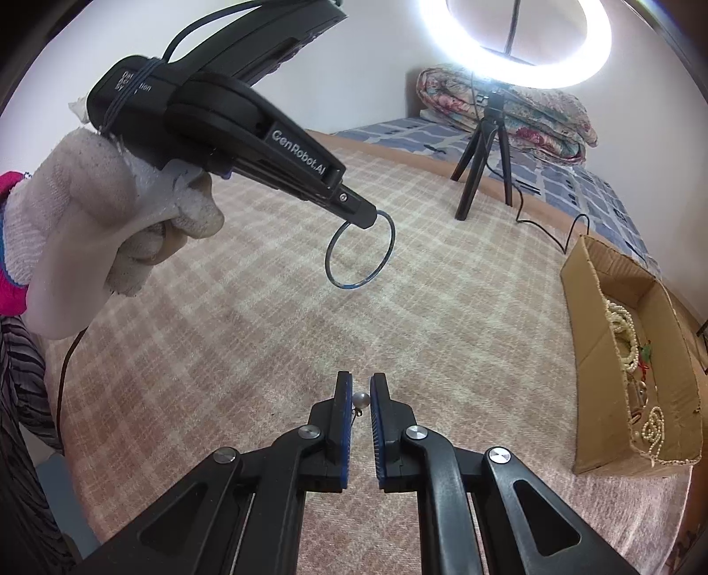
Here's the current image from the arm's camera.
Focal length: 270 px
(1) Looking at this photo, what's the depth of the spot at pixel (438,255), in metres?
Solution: It's roughly 0.279 metres from the lens.
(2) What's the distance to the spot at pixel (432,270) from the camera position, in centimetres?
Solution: 26.4 centimetres, roughly.
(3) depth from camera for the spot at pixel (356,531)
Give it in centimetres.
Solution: It's about 12.1 centimetres away.
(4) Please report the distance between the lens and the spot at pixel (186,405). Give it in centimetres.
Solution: 16.7 centimetres.
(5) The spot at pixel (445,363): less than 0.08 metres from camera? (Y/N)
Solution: N
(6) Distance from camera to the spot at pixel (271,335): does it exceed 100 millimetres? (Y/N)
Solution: Y
